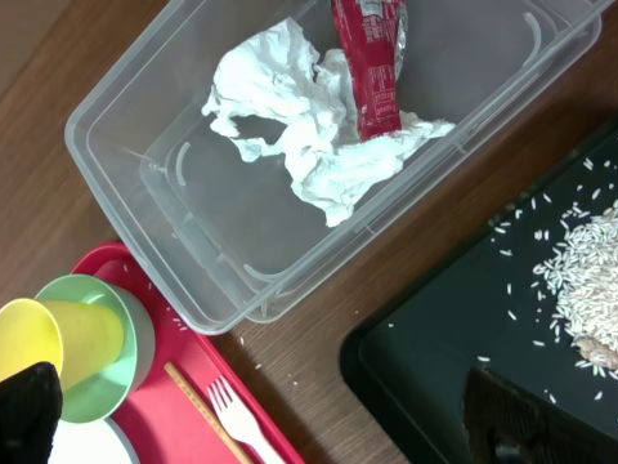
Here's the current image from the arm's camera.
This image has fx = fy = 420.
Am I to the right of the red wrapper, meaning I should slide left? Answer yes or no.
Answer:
No
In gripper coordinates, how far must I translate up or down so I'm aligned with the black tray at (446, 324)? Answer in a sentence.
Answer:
The gripper should go 108 millimetres down.
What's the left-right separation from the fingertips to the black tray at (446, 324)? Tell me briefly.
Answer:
Best guess: 128 millimetres right.
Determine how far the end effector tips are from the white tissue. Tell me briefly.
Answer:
About 234 millimetres straight-line.
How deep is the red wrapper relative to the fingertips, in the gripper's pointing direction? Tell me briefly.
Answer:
About 263 millimetres along the axis.
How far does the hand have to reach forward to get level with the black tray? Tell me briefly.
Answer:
Approx. 166 millimetres.
